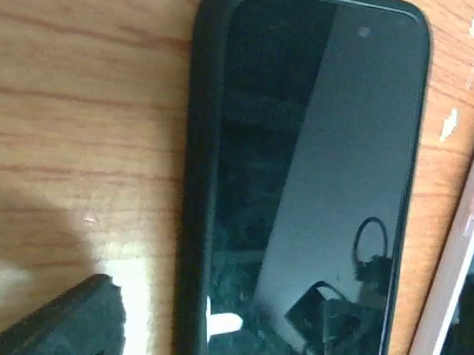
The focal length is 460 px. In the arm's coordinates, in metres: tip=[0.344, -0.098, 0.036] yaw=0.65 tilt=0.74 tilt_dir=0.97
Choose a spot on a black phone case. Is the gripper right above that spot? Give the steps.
Black phone case: pixel (201, 205)
Going straight down, the gripper lands at: (239, 269)
Gap right in the picture ≈ -0.009 m
Gap up in the picture ≈ 0.018 m
Picture right, in the arm's axes = (cos(yaw), sin(yaw)) = (cos(0.65), sin(0.65)) = (0.796, 0.605)
Picture up, in the arm's axes = (-sin(yaw), cos(yaw)) = (-0.605, 0.796)
Move = gap right · picture right + gap up · picture up = -0.009 · (0.796, 0.605) + 0.018 · (-0.605, 0.796) = (-0.018, 0.009) m
Target = tip + move = (0.344, -0.098) + (-0.018, 0.009) = (0.326, -0.089) m
Length of the move = √((-0.018)² + 0.009²) = 0.02012 m
Lined up (within 0.02 m)? 0.02012 ≥ 0.02, so no
